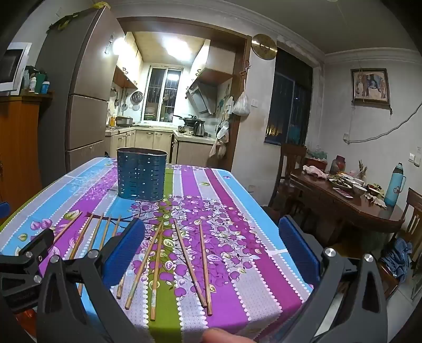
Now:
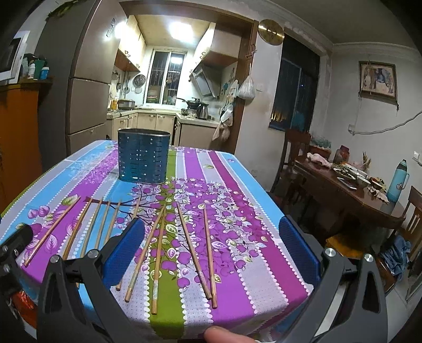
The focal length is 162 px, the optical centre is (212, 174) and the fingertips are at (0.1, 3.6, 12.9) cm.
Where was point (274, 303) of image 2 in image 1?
[267, 310]
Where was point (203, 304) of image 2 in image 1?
[198, 312]
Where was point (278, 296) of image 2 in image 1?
[272, 304]
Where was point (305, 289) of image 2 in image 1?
[299, 297]
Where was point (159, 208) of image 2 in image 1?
[157, 224]
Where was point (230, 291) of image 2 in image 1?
[225, 300]
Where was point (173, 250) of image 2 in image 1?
[170, 262]
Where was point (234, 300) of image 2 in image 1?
[229, 308]
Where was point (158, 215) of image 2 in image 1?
[156, 231]
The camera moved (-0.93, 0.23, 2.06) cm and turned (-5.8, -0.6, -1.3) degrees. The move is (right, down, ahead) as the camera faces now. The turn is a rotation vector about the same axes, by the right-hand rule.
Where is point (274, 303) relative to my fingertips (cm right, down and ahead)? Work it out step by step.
Match in image 1: (267, 310)
Lens distortion: too large to triangulate
Depth ≈ 17.3 cm
Right of the camera ≈ 9.3 cm
Down from the camera ≈ 19.4 cm
Offset = (right, down, depth) - fingertips = (9.3, 19.4, 17.3) - (0.1, 3.6, 12.9) = (9.2, 15.8, 4.4) cm
If I closed now, would that point be between the fingertips? no
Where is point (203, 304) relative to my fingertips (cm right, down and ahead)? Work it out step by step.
Match in image 1: (198, 312)
Lens distortion: too large to triangulate
Depth ≈ 16.6 cm
Right of the camera ≈ -1.3 cm
Down from the camera ≈ 17.6 cm
Offset = (right, down, depth) - fingertips = (-1.3, 17.6, 16.6) - (0.1, 3.6, 12.9) = (-1.4, 14.0, 3.7) cm
If I closed now, would that point be between the fingertips? no
